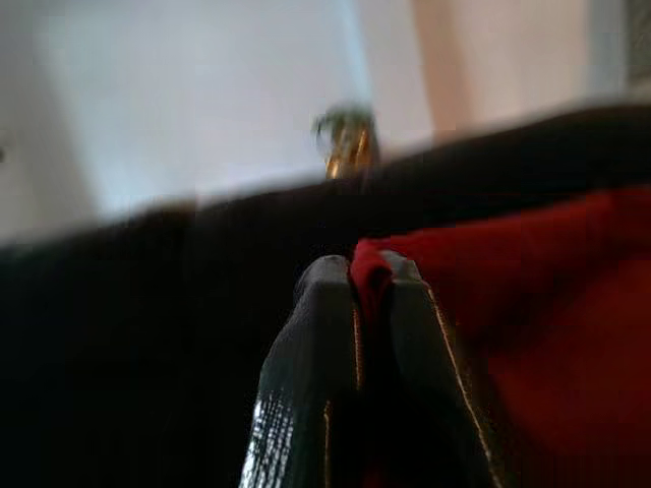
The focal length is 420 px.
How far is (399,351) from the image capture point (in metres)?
0.06

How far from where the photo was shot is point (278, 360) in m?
0.07

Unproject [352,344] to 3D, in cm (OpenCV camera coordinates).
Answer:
(0.4, 1.5, 6.1)

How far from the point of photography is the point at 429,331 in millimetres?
63

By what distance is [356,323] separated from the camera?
0.07 m

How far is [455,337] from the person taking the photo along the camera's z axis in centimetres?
6.5

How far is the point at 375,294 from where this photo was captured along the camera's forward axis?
7.5cm

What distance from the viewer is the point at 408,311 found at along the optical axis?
0.07 metres

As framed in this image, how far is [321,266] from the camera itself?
8.2cm

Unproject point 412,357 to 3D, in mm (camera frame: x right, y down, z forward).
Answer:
(12, 17, 60)

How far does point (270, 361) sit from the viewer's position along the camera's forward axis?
2.69 inches
